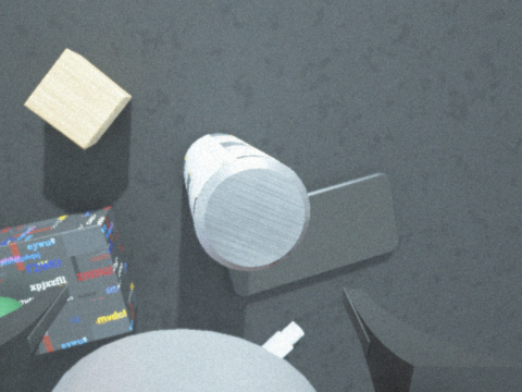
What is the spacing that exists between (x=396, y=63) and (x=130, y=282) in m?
0.267

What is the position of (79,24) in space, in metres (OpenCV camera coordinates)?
(-0.122, -0.114, 0.253)

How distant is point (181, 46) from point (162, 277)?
17.6cm

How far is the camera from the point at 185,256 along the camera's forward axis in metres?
0.308

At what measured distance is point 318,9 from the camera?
0.943ft

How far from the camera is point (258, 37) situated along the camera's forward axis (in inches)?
11.11

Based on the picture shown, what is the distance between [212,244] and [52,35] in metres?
0.192

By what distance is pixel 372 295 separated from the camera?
357 mm

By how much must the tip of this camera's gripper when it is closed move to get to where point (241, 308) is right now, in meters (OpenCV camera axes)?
(0.005, 0.057, 0.178)

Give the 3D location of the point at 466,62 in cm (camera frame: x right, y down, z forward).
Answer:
(16.4, -10.6, 32.4)

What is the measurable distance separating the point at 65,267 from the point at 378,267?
0.254 metres

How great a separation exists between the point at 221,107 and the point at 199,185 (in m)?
0.128

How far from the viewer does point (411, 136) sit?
328mm

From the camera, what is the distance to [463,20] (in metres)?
0.315

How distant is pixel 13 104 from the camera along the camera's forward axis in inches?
10.03

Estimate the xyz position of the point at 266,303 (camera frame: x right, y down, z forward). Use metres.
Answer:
(0.005, 0.092, 0.335)

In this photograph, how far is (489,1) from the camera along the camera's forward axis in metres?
0.316

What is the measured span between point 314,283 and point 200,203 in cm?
20.2

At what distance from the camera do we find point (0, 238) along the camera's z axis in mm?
247
